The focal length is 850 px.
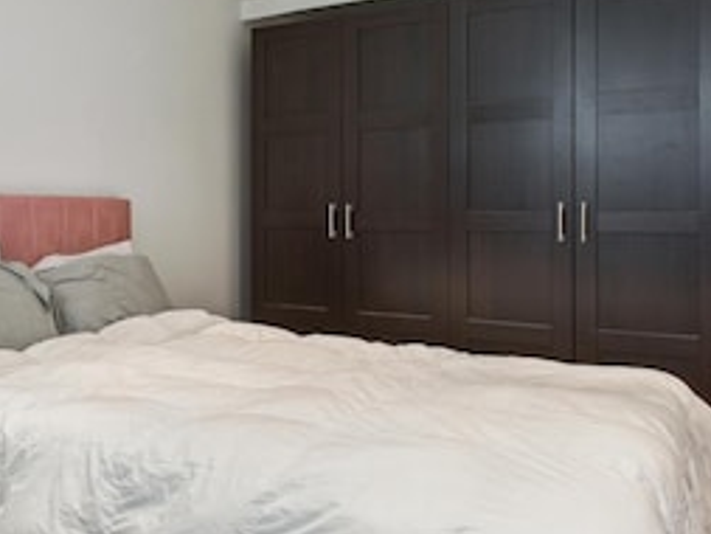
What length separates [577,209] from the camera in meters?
3.88

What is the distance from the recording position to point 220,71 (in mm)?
4657

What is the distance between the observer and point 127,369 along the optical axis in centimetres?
230

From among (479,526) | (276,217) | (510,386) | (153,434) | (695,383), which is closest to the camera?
(479,526)

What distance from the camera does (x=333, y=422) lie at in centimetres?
193

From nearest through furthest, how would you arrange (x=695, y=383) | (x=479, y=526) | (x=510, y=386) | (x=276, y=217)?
(x=479, y=526) → (x=510, y=386) → (x=695, y=383) → (x=276, y=217)

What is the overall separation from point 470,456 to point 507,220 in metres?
2.39

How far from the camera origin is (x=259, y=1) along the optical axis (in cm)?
482

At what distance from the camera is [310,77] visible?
14.4ft

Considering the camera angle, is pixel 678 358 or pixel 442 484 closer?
pixel 442 484

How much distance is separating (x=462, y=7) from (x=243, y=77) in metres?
1.39

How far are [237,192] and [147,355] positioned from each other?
2464 millimetres

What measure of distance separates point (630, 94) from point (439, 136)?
0.80m

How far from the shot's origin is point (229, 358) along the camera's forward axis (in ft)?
8.50

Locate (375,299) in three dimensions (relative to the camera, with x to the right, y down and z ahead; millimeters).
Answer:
(67, 149, 4281)

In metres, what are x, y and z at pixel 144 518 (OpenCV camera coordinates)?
(-0.43, 0.51, 1.72)

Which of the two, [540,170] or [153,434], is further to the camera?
[540,170]

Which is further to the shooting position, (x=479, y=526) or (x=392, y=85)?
(x=392, y=85)

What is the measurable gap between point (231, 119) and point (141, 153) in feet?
2.67

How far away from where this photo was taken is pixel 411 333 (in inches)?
166

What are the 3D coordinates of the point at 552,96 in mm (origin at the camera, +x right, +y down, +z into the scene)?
(811, -743, 3890)

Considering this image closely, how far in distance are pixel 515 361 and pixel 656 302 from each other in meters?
1.24

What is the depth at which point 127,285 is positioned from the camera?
3.25 metres
